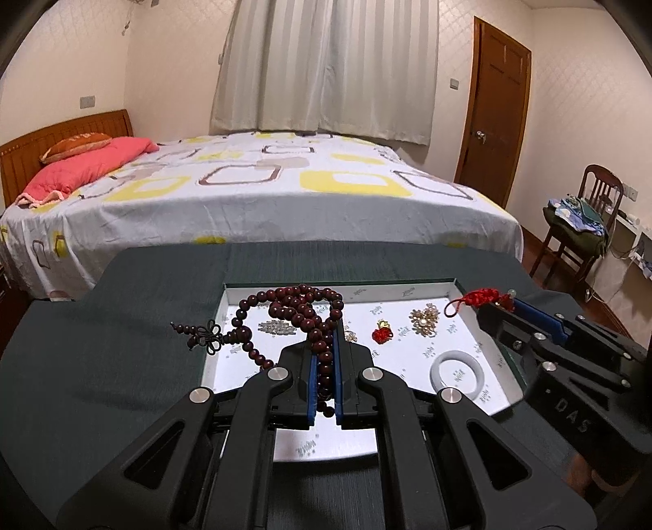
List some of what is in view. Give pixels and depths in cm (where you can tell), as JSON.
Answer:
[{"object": "dark green woven cloth", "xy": [102, 347]}, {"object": "small red knotted charm", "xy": [382, 333], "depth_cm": 28.2}, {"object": "tray", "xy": [408, 290], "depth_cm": 33.8}, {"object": "smooth white bangle", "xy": [459, 372]}]

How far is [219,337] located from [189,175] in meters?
0.689

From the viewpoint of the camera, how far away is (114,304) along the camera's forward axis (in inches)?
10.77

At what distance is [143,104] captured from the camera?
1307mm

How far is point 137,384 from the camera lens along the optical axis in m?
0.189

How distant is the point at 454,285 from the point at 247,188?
449 millimetres

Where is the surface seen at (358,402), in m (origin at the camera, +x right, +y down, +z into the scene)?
(0.010, 0.042, 0.067)

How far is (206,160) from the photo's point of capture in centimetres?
81.4

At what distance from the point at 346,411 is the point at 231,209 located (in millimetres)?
493

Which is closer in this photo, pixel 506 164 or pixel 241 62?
pixel 241 62

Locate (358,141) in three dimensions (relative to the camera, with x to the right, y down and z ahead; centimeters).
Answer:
(21.6, -82.0, 154.6)

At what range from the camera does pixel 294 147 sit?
3.500ft

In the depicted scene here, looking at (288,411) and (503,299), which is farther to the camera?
(503,299)

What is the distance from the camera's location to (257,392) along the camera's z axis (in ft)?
0.217

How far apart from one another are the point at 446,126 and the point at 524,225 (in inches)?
52.90

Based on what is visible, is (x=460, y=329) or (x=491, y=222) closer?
(x=460, y=329)

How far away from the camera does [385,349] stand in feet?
0.894

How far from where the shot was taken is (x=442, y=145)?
5.915 ft
